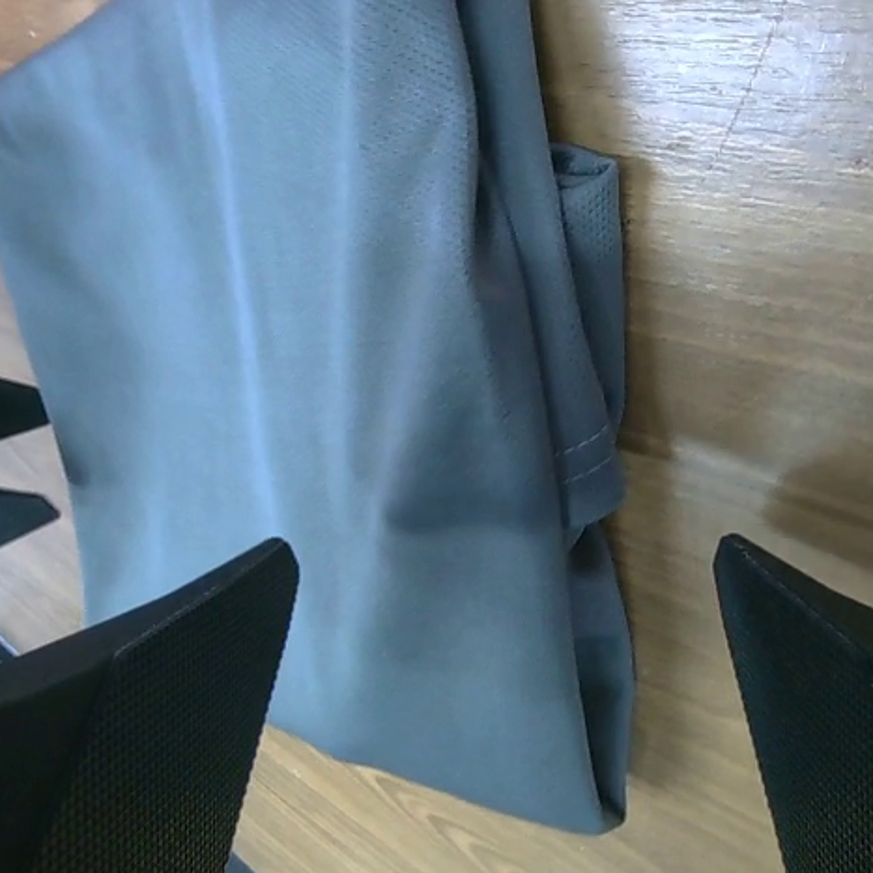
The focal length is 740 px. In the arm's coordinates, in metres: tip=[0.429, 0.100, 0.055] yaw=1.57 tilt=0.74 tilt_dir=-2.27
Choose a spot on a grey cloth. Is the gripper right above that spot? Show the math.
Grey cloth: pixel (311, 271)
Where the gripper would land: (511, 541)
Error right in the image ~ -0.055 m
Error up in the image ~ 0.049 m
Image right, in the arm's axes = (cos(yaw), sin(yaw)) = (cos(1.57), sin(1.57)) = (0.001, 1.000)
Image up, in the arm's axes = (-sin(yaw), cos(yaw)) = (-1.000, 0.001)
Move = error right * image right + error up * image up = -0.055 * (0.001, 1.000) + 0.049 * (-1.000, 0.001) = (-0.049, -0.055) m
Target = tip + move = (0.429, 0.100) + (-0.049, -0.055) = (0.380, 0.045) m
Length of the move = sqrt((-0.049)**2 + (-0.055)**2) = 0.074 m
Lined up (within 0.02 m)? 0.074 >= 0.02, so no
